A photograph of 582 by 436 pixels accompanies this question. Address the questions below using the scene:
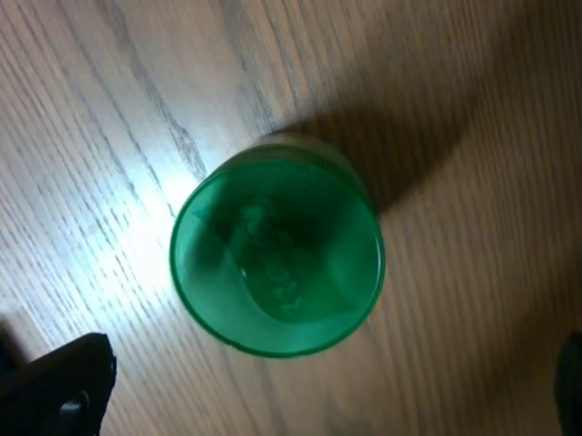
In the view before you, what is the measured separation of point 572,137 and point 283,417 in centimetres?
21.7

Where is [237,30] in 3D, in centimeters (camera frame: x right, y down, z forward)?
(-2.4, -8.4, 17.7)

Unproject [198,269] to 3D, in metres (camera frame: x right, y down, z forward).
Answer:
(-0.028, 0.016, 0.120)

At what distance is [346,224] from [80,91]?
152 millimetres

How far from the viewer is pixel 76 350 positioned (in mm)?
85

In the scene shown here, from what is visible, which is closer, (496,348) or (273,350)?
(273,350)

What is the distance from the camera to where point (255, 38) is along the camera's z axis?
0.177m

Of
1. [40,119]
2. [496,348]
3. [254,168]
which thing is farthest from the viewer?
[496,348]

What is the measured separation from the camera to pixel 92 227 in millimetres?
209

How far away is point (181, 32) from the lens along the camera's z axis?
17.8 centimetres

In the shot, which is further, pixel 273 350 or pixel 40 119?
pixel 40 119

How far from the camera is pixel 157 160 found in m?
0.196

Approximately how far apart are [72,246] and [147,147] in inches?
2.80

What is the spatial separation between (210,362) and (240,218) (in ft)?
0.474

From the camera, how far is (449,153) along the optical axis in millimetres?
186

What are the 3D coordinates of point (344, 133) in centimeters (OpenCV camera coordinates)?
(2.6, -4.0, 18.7)

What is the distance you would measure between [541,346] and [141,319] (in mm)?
224

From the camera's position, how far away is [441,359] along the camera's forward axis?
0.218 metres

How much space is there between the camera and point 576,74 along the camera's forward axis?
0.173 m

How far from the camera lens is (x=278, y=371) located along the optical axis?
0.744 feet

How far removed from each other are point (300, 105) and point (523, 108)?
10.3 centimetres

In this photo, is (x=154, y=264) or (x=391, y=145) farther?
(x=154, y=264)

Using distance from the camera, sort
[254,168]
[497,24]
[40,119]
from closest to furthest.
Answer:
[254,168] < [497,24] < [40,119]
